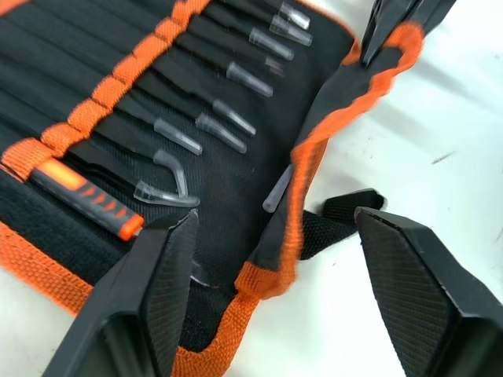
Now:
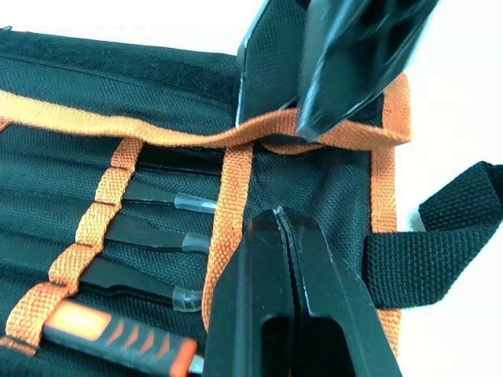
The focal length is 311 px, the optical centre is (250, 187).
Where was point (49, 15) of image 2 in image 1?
out of view
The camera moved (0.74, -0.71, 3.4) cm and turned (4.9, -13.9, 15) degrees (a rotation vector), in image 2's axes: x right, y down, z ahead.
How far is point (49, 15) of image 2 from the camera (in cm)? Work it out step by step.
Match in image 1: out of view, so can't triangulate
Estimated depth: about 18.2 cm
